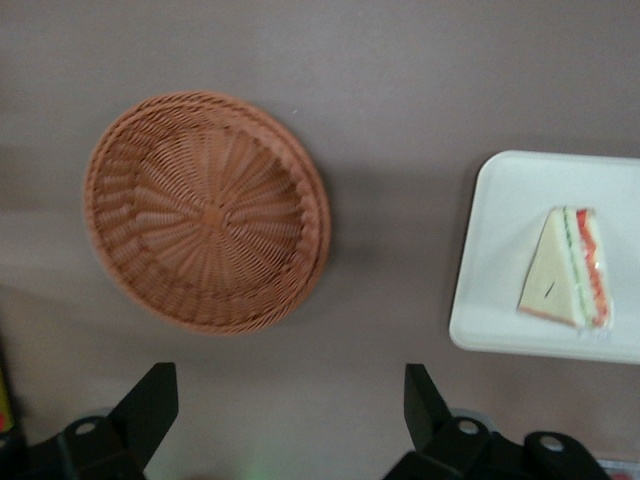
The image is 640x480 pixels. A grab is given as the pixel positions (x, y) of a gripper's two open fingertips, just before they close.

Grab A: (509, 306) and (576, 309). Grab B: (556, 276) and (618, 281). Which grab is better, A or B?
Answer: B

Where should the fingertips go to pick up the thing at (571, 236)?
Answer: [[550, 282], [621, 277]]

